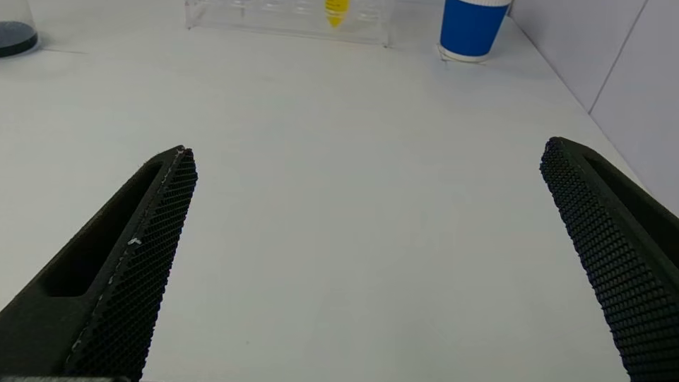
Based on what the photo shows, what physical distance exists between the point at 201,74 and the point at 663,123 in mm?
400

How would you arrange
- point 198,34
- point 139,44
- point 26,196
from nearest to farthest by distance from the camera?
point 26,196 < point 139,44 < point 198,34

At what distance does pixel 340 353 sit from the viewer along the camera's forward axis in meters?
0.234

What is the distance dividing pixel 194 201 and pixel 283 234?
6.6 centimetres

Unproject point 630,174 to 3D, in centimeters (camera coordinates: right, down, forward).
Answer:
(24.3, -1.4, 38.5)

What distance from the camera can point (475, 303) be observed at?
26.6 centimetres

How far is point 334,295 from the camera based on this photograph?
0.260 m

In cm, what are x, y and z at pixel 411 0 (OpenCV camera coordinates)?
(10.6, -28.3, 67.2)

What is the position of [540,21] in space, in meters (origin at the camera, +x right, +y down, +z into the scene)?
(0.256, -0.217, 0.581)

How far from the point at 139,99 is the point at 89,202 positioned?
13.3cm

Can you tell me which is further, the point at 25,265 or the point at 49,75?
the point at 49,75

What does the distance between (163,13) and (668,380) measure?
0.596 meters

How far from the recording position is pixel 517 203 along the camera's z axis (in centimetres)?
34.0

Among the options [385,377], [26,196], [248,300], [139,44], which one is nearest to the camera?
[385,377]

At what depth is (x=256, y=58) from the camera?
478 millimetres

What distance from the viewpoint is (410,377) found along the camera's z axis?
8.96 inches

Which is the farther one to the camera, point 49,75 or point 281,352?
point 49,75

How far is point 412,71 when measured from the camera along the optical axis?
1.613 ft

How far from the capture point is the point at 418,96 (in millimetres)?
450

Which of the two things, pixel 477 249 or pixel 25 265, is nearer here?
pixel 25 265

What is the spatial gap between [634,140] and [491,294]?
22.8 centimetres

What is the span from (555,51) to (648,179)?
0.223 m

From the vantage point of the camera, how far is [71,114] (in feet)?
1.208
